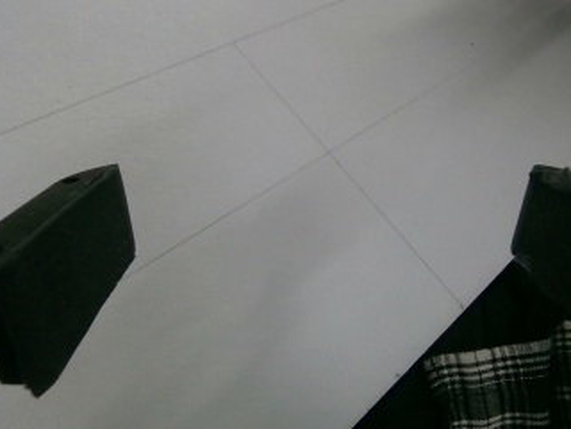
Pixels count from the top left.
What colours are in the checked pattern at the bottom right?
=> Black and white
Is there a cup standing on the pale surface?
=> No, there is no cup on the pale surface.
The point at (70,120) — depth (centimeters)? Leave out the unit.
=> 19.6
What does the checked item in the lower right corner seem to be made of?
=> It seems to be made of woven fabric.
